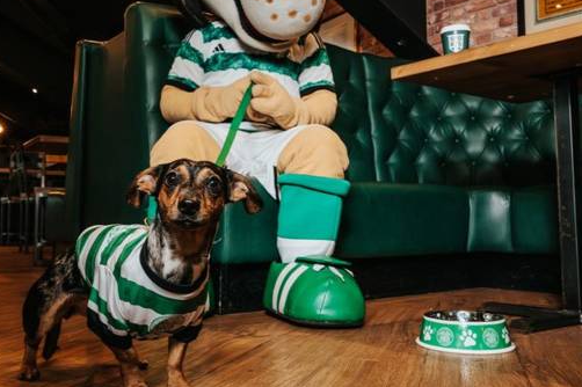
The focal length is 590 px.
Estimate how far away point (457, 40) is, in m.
1.796
